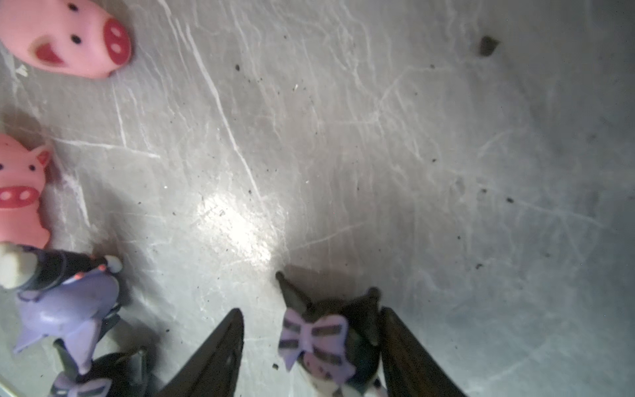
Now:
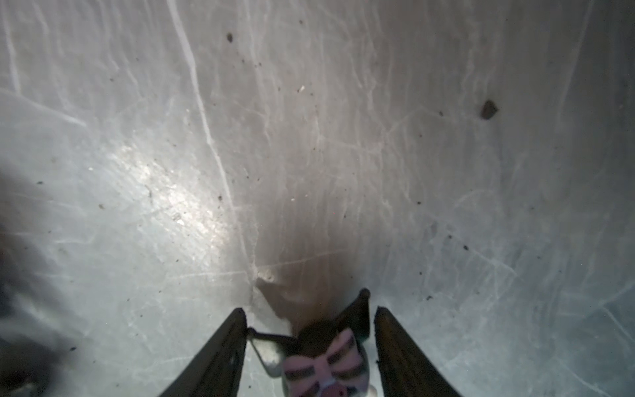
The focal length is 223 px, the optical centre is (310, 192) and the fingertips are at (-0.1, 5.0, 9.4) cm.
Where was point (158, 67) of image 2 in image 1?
[196, 105]
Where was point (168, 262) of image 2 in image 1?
[220, 252]
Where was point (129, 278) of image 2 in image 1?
[196, 268]
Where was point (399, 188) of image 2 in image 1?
[407, 150]
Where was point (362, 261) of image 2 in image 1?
[387, 231]
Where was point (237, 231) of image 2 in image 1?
[267, 218]
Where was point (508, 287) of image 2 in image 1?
[595, 243]
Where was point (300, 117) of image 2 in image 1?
[299, 110]
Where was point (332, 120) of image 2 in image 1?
[327, 104]
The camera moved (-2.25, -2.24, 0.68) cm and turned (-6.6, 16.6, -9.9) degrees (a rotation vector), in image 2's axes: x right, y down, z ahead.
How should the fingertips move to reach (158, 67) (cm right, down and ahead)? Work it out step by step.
Match in image 1: (196, 105)
Lens distortion: small
Corrected for the turn = (196, 105) rotated by (6.6, -16.6, 9.9) degrees = (111, 18)
Shift in y = 18 − 67 = -49 px
Pixels from centre = 18 − 192 = -174 px
Depth = (focal length × move down − pixels from centre × move ahead) / shift = (223 × (-2.24) − (-174) × 0.68) / (-49) = (-499.52 − (-118.32)) / (-49) = -381.2 / (-49) = 7.8 cm
Right of the camera ≈ -5.3 cm
Down from the camera ≈ -4.1 cm
Offset = (right, down, depth) − fingertips = (-5.3, -4.1, 7.8) − (-0.1, 5.0, 9.4) = (-5.2, -9.1, -1.6) cm
If I closed now, would that point be between the fingertips? no
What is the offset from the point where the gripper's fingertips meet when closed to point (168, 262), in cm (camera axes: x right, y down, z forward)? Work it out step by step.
Match in image 1: (220, 252)
Lens distortion: small
Corrected for the turn = (220, 252) rotated by (6.6, -16.6, 9.9) degrees = (127, 209)
Shift in y = 209 − 262 = -53 px
Pixels from centre = 209 − 192 = 17 px
Depth = (focal length × move down − pixels from centre × move ahead) / shift = (223 × (-2.24) − 17 × 0.68) / (-53) = (-499.52 − 11.56) / (-53) = -511.08 / (-53) = 9.6 cm
Right of the camera = (x − centre x) × depth / focal length = (168 − 310) × 9.6 / 223 = -6.1 cm
Down from the camera = (y − centre y) × depth / focal length = (262 − 192) × 9.6 / 223 = 3.0 cm
Offset = (right, down, depth) − fingertips = (-6.1, 3.0, 9.6) − (-0.1, 5.0, 9.4) = (-6.0, -2.0, 0.2) cm
If I closed now, would that point be between the fingertips? no
